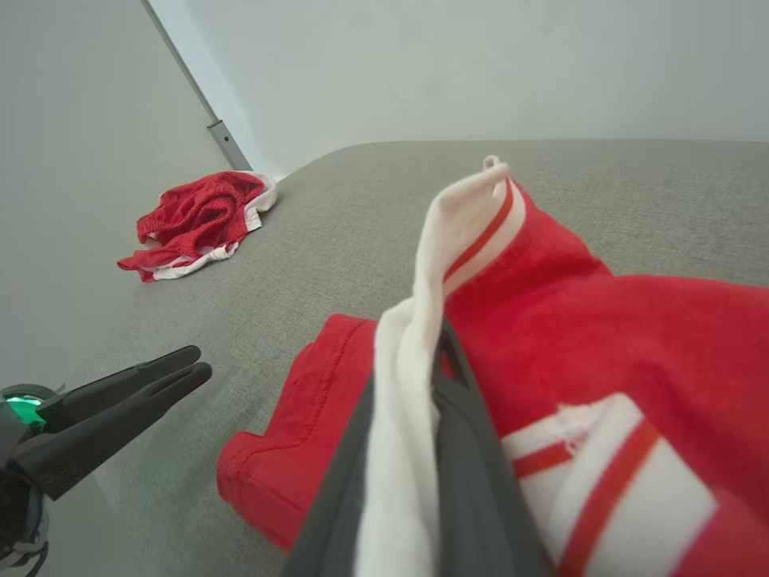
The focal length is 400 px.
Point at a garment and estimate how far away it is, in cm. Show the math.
Location: (204, 217)
Edge pixels: (145, 245), (276, 193)
Size in the image = √((276 - 145)² + (245 - 193)²) = 141 px
True size ≈ 14.7 cm
Distance = focal length × true size / size in the image = 400 × 14.7 / 141 = 41.7 cm
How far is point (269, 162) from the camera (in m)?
1.10
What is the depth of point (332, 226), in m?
0.36
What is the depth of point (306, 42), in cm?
73.5
